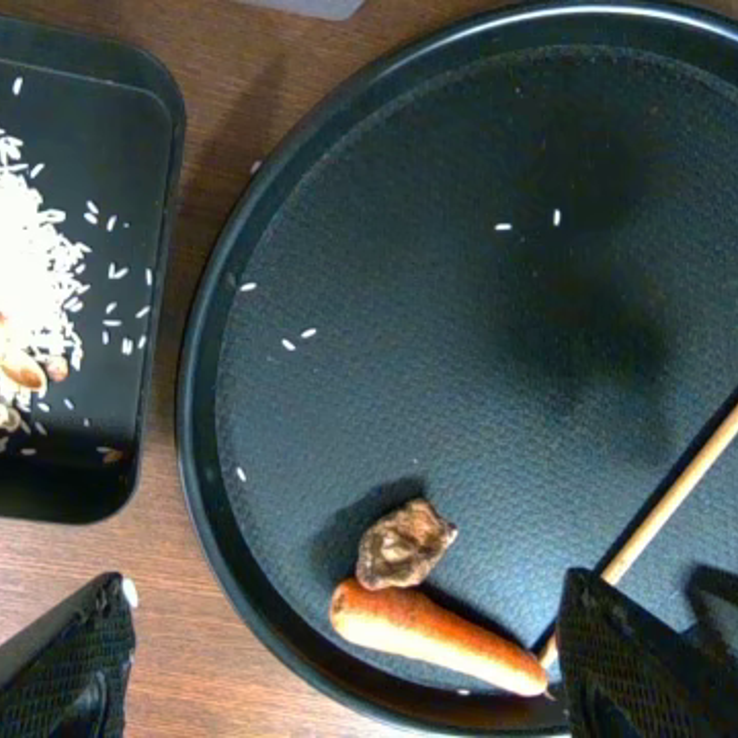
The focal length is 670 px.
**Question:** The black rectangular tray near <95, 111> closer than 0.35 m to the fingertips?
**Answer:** Yep.

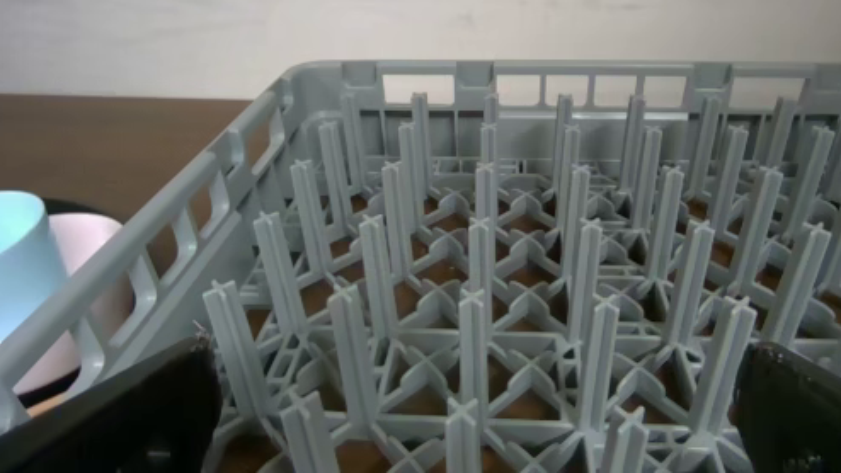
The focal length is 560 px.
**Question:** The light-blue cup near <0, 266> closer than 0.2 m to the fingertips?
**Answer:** Nope.

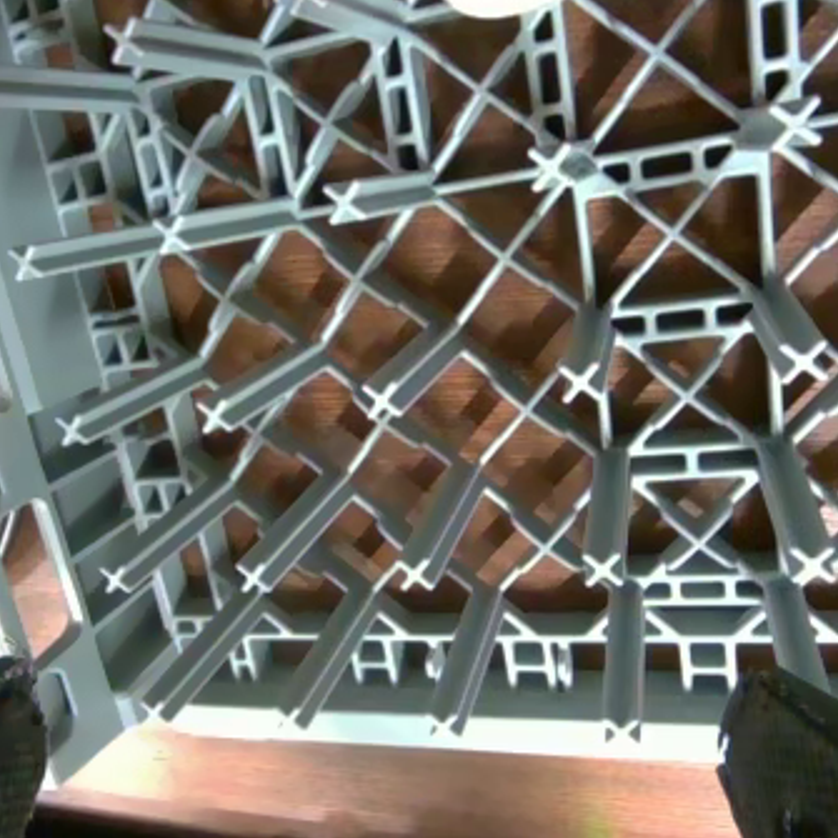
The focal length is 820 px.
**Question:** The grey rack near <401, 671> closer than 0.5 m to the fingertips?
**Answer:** Yep.

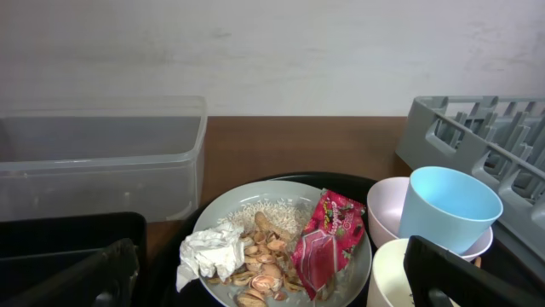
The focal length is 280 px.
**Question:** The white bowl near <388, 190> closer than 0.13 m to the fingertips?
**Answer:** Nope.

